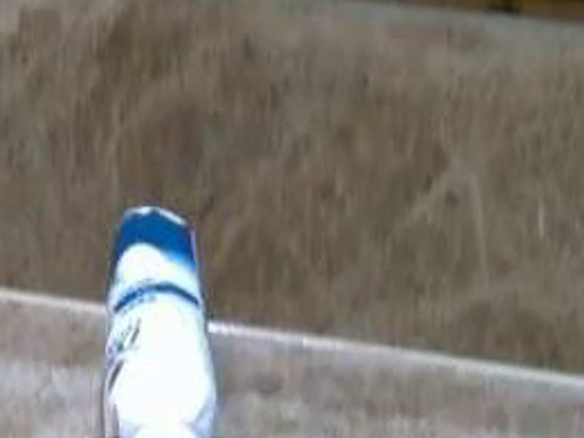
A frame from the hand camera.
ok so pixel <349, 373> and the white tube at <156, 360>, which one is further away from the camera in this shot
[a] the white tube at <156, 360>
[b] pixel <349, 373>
[b]

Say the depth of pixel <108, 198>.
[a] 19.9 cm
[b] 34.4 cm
[b]

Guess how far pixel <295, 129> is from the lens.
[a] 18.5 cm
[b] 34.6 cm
[b]

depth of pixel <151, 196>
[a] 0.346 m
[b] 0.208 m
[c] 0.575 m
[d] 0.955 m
[a]

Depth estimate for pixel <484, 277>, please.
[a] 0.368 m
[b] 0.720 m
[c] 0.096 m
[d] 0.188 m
[a]

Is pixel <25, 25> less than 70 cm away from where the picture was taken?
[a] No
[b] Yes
[b]

